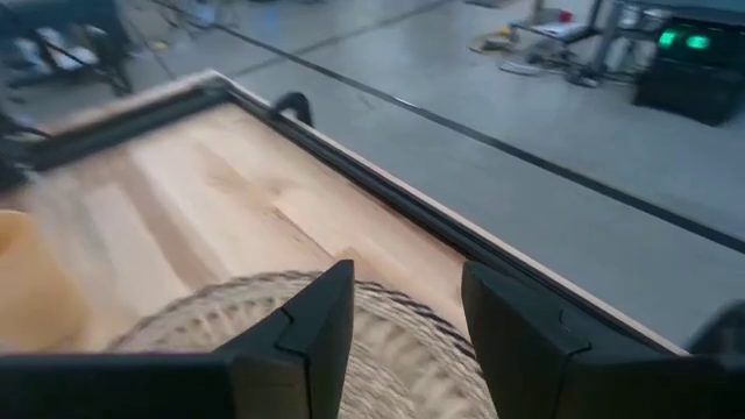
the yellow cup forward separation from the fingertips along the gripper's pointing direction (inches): 6.9
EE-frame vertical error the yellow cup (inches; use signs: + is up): -5.0
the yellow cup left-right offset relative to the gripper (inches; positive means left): +11.5
